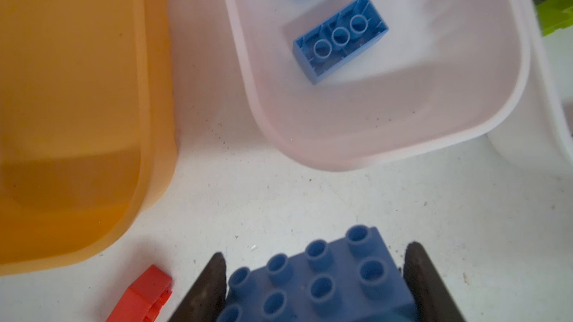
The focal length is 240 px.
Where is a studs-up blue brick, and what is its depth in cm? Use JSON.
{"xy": [329, 298], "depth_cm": 7.0}
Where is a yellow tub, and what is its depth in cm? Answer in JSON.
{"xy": [55, 152], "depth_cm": 18.7}
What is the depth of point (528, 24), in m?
0.14
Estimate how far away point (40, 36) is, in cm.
19.4
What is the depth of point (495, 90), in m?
0.15
